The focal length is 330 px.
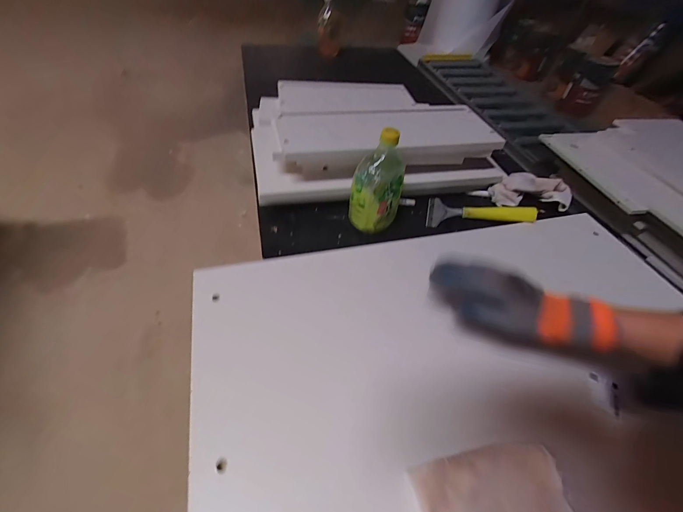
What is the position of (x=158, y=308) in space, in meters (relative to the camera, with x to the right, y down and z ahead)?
(-0.807, 0.233, 1.453)

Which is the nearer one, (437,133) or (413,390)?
(413,390)

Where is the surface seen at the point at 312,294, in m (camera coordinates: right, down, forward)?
(-0.047, 0.062, 0.532)

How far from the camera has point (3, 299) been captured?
1310mm

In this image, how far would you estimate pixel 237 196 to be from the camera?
1706mm

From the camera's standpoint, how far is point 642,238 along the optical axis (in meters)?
1.364

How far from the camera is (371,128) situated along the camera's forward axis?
2.376 feet

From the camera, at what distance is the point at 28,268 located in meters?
1.392

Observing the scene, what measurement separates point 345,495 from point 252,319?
0.253 m

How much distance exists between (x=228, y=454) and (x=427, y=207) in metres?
0.573

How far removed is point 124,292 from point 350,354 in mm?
1374

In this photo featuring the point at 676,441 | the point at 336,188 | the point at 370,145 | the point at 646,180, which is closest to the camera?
the point at 676,441

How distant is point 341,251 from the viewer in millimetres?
575

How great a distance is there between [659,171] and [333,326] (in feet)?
5.230

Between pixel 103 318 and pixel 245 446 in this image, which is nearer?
pixel 245 446

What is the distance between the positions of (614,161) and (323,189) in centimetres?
143.4

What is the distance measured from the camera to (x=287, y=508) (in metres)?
0.337

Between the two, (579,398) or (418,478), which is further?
(579,398)

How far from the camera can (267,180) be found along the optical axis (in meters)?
0.645

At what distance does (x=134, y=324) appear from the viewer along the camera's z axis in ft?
4.634

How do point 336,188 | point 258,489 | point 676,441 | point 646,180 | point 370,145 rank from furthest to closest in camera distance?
point 646,180, point 370,145, point 336,188, point 676,441, point 258,489

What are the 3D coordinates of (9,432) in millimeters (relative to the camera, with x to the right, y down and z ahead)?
(-1130, 601, 1119)

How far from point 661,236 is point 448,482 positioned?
1.564m
